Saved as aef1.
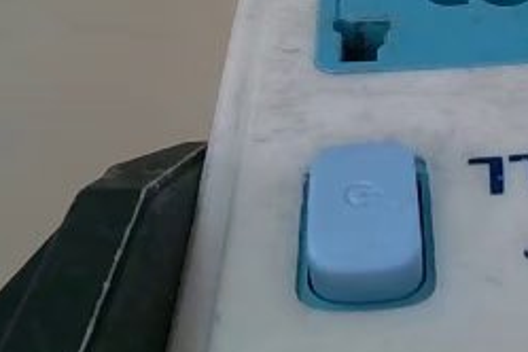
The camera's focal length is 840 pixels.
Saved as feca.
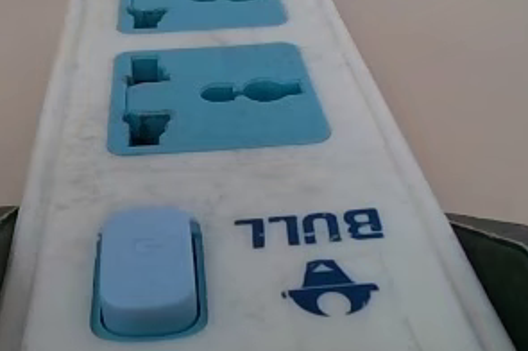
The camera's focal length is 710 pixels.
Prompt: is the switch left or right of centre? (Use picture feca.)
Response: left

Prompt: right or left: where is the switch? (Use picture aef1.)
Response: right

